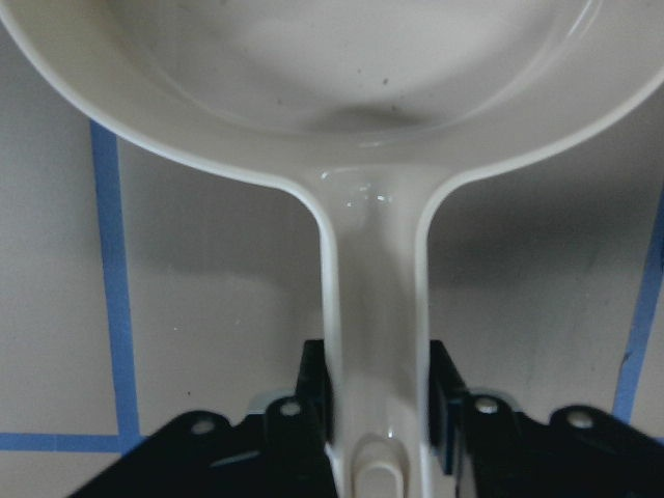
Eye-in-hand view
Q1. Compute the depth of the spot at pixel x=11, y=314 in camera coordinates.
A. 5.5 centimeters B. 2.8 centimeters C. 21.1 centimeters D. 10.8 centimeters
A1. C.

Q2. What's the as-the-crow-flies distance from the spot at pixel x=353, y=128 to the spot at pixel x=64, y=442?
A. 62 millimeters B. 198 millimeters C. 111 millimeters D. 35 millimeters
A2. B.

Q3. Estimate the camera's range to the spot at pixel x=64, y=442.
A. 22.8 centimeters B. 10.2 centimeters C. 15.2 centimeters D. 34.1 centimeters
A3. A.

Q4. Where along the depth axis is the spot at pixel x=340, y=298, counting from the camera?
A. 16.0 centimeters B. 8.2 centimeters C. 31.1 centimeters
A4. A.

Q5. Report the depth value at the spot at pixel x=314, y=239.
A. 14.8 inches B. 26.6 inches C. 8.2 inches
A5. C.

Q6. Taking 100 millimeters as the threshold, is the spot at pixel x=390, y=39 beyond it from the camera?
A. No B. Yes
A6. B.

